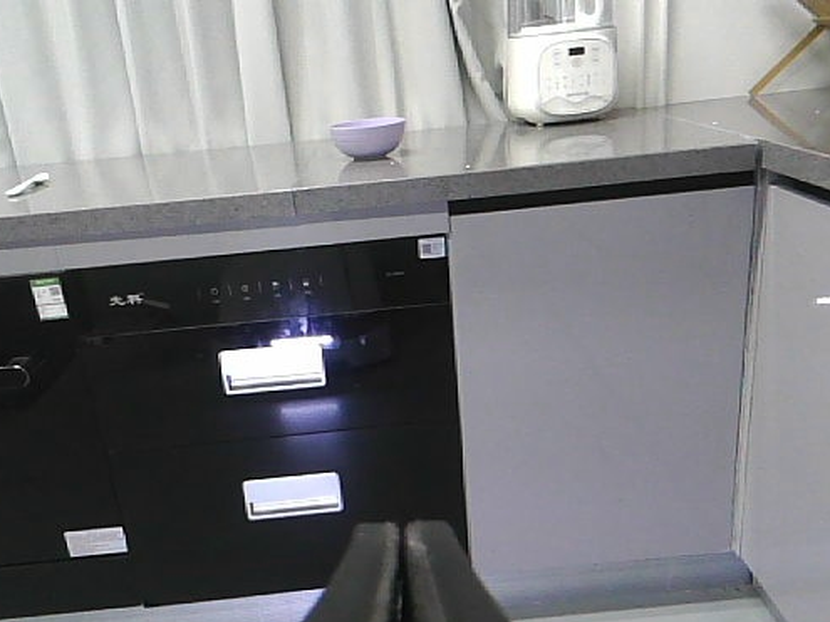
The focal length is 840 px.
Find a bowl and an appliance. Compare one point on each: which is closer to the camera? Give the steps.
Bowl: pixel (368, 138), depth ≈ 138.3 cm
Appliance: pixel (562, 41), depth ≈ 155.1 cm
Comparison: 138.3 < 155.1
Closer: bowl
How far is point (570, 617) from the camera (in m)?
1.572
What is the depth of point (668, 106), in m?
1.765
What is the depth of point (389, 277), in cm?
128.9
